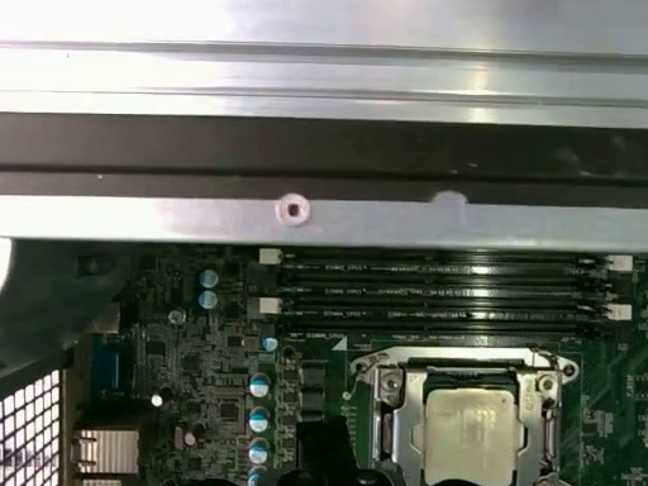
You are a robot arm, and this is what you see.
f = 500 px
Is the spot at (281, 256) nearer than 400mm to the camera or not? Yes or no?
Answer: Yes.
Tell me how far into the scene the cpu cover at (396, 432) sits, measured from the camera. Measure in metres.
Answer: It's about 0.220m away.
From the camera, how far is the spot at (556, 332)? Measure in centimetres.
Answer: About 22.9cm from the camera.
